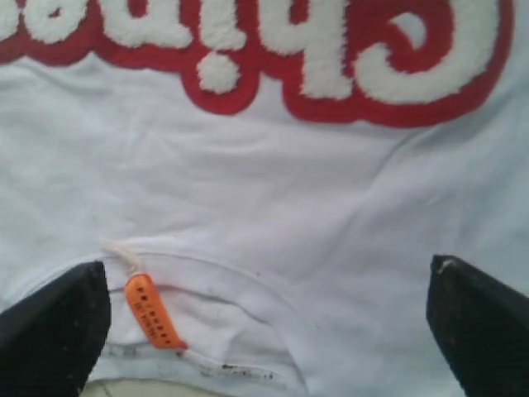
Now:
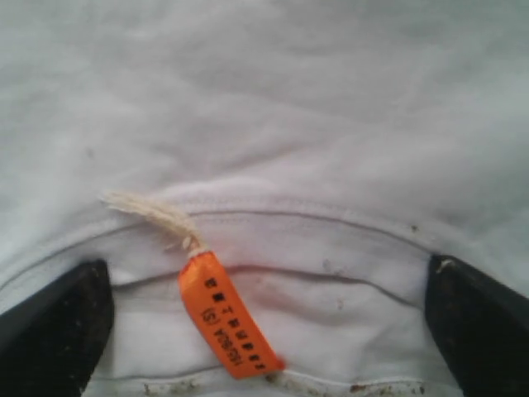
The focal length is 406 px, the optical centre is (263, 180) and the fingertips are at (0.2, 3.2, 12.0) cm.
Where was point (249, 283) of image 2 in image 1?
[171, 296]
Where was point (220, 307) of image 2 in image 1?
[144, 303]
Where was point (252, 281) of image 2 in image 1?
[173, 296]
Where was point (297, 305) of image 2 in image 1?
[196, 312]
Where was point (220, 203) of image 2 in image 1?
[154, 249]
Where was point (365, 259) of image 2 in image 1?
[232, 289]
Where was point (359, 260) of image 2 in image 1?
[228, 289]
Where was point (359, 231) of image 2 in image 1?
[229, 272]
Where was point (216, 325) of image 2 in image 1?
[142, 313]
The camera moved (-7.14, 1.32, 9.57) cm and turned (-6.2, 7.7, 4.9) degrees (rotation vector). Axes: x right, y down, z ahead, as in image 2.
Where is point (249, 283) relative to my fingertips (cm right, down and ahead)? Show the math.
In image 1: (171, 296)
Lens distortion: small
Corrected for the turn = (171, 296) rotated by (6.2, -7.7, -4.9) degrees = (123, 263)
Disparity in x = 123 − 249 = -126 px
Pixels from centre = 123 − 263 = -140 px
Depth = (focal length × move right − pixels from centre × move ahead) ÷ disparity = (406 × (-7.14) − (-140) × 9.57) ÷ (-126) = (-2898.84 − (-1339.8)) ÷ (-126) = -1559.04 ÷ (-126) = 12.4 cm
Right of the camera = (x − centre x) × depth ÷ focal length = (249 − 263) × 12.4 ÷ 406 = -0.4 cm
Down from the camera = (y − centre y) × depth ÷ focal length = (283 − 180) × 12.4 ÷ 406 = 3.1 cm
From the fingertips = (right, down, depth) − fingertips = (-0.4, 3.1, 12.4) − (0.2, 3.2, 12.0) = (-0.6, -0.1, 0.4) cm
Is that point where the fingertips would close? yes
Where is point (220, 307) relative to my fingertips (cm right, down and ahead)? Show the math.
In image 1: (144, 303)
Lens distortion: small
Corrected for the turn = (144, 303) rotated by (6.2, -7.7, -4.9) degrees = (96, 273)
Disparity in x = 96 − 220 = -124 px
Pixels from centre = 96 − 263 = -167 px
Depth = (focal length × move right − pixels from centre × move ahead) ÷ disparity = (406 × (-7.14) − (-167) × 9.57) ÷ (-124) = (-2898.84 − (-1598.19)) ÷ (-124) = -1300.65 ÷ (-124) = 10.5 cm
Right of the camera = (x − centre x) × depth ÷ focal length = (220 − 263) × 10.5 ÷ 406 = -1.1 cm
Down from the camera = (y − centre y) × depth ÷ focal length = (307 − 180) × 10.5 ÷ 406 = 3.3 cm
From the fingertips = (right, down, depth) − fingertips = (-1.1, 3.3, 10.5) − (0.2, 3.2, 12.0) = (-1.3, 0.1, -1.5) cm
Is that point where the fingertips would close? yes
